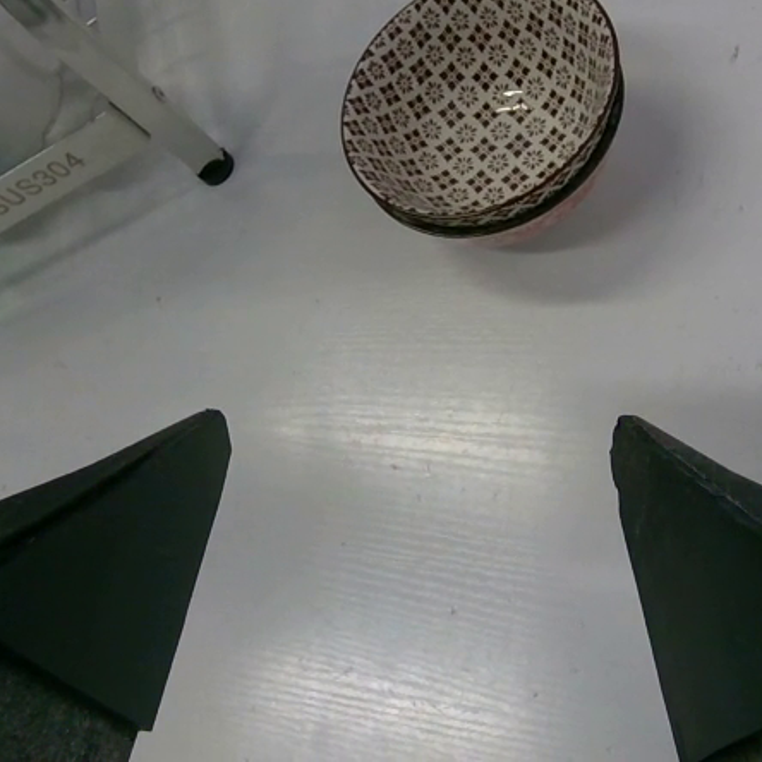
Camera-to-patterned bowl seen at (477, 108) range (m)? A rough figure will do. -> 0.32 m
Which direction, left or right, aligns the end effector with the patterned bowl seen at (477, 108)? -> Right
